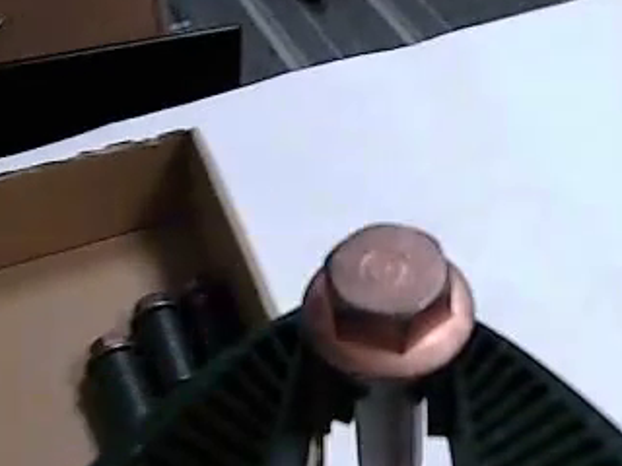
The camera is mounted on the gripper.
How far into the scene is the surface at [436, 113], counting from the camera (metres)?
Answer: Approximately 0.487 m.
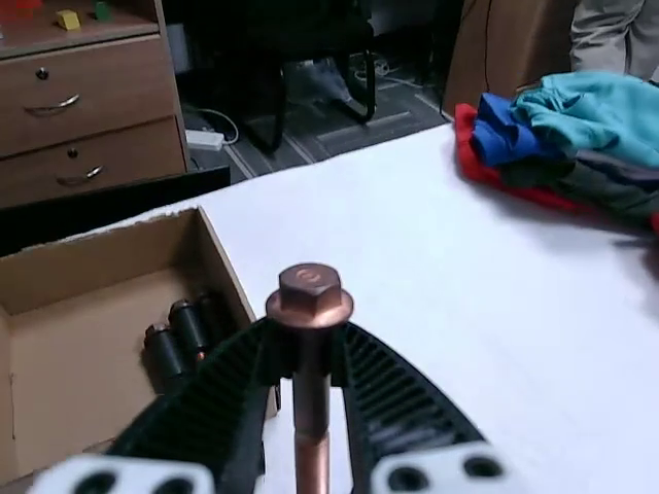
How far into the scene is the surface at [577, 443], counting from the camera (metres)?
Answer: Approximately 0.303 m.
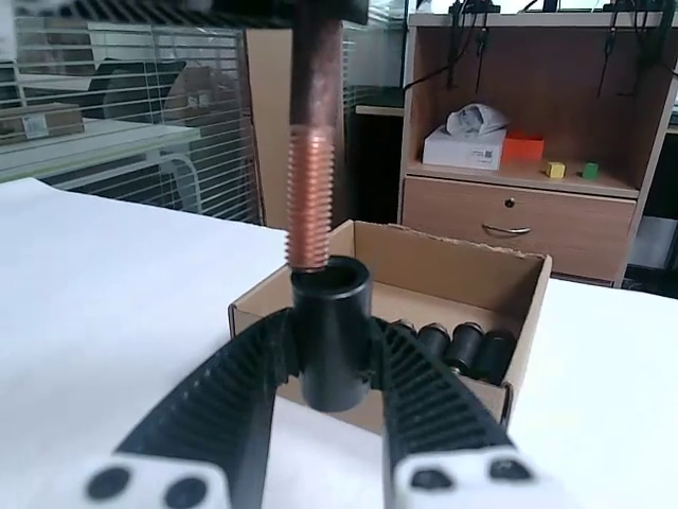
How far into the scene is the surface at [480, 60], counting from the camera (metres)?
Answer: Approximately 1.594 m.
